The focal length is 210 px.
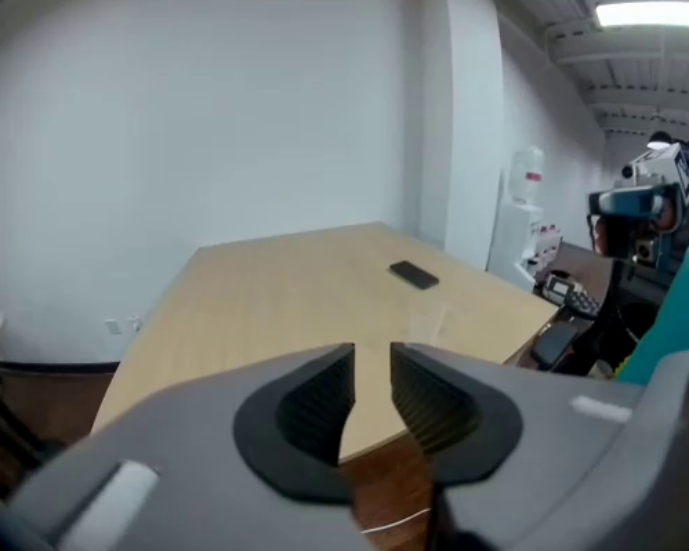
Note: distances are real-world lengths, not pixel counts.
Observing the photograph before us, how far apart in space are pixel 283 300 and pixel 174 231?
76.4 centimetres

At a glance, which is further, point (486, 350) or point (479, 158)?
point (479, 158)

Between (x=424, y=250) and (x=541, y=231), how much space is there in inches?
90.36

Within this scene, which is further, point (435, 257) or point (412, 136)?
point (412, 136)

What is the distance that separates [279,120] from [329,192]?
42.0 centimetres

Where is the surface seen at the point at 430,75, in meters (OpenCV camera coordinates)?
(0.464, -1.127, 0.796)

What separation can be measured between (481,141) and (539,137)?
1.472m

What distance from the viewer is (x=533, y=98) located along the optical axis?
3.656 feet

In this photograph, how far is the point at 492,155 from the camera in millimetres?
966

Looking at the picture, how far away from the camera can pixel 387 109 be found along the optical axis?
88.9 cm

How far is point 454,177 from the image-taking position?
0.953 meters

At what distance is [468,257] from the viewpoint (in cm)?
126.5

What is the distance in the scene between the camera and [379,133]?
0.939 m

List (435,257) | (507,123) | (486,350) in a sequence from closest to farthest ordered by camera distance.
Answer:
(486,350)
(435,257)
(507,123)

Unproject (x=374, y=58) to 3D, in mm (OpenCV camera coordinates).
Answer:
(127, -1116, 732)

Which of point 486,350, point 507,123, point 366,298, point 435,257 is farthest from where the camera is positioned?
point 507,123

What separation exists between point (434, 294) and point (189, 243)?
106.8 centimetres

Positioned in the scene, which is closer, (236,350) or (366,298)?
(236,350)

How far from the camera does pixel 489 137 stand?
0.906 meters

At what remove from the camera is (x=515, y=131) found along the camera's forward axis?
122.7 cm

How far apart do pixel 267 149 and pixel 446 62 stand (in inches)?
41.18

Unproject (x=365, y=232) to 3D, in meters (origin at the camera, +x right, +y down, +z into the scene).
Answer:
(0.099, -0.207, 0.990)

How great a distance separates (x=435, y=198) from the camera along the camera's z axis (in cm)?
109.1
